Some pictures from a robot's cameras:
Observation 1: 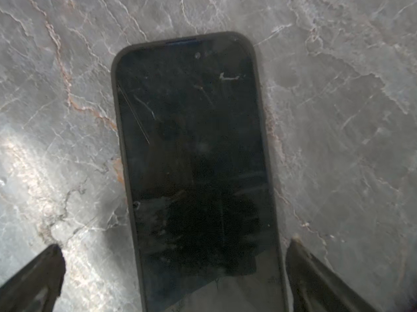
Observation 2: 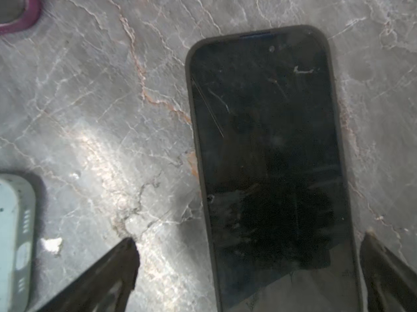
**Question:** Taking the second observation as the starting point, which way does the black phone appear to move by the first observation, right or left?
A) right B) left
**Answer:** B

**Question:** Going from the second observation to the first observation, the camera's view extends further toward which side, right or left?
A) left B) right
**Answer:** B

